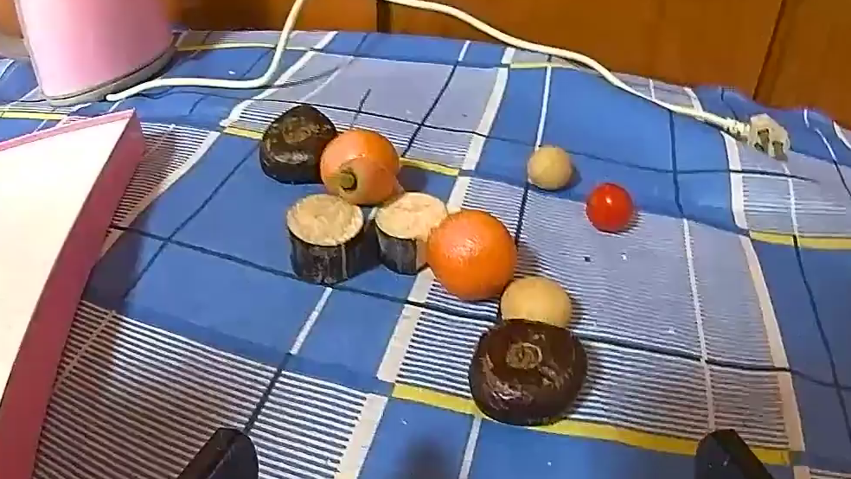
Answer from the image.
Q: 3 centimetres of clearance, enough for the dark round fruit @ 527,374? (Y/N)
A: N.
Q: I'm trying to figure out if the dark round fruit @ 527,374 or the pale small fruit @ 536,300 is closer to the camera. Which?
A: The dark round fruit.
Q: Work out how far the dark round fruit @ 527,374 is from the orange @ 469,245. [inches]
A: 2.4 inches.
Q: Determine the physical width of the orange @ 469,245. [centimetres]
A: 3.8 centimetres.
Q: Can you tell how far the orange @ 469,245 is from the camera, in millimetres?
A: 213 millimetres.
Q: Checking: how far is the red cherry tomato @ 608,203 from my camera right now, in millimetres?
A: 266 millimetres.
